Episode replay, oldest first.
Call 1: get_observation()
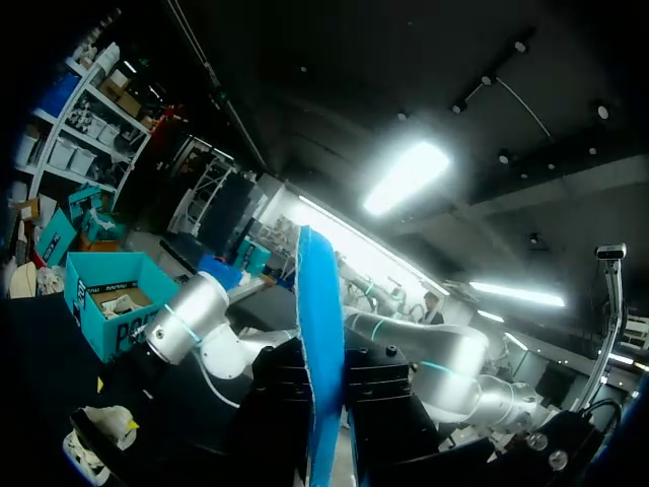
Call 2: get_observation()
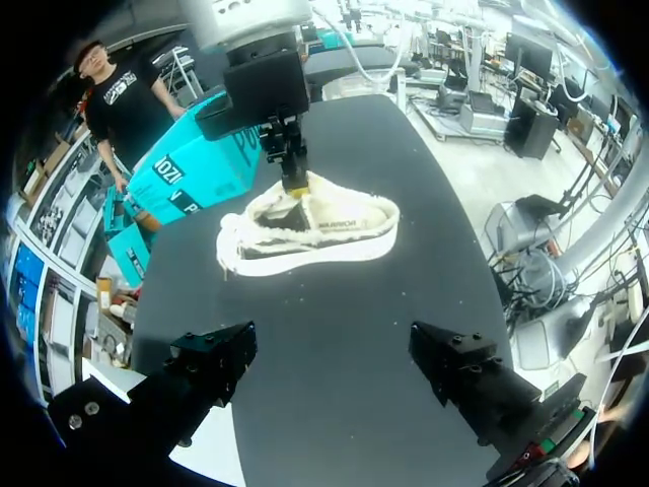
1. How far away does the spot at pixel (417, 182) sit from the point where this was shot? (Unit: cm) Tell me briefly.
Approximately 34 centimetres.
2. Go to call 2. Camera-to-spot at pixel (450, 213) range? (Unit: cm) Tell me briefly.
Somewhere near 30 centimetres.
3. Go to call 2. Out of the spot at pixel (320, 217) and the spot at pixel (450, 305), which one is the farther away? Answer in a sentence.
The spot at pixel (320, 217) is deeper.
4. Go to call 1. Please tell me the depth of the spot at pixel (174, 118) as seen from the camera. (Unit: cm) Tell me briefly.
Close to 236 centimetres.
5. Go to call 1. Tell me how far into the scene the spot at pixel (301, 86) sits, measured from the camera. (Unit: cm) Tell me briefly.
195 centimetres.
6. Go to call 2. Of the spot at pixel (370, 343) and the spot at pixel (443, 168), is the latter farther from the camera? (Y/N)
Y
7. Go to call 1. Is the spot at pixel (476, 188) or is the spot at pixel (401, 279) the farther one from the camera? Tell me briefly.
Probably the spot at pixel (401, 279).
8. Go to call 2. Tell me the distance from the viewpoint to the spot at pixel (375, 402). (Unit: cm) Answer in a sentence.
That's 20 centimetres.
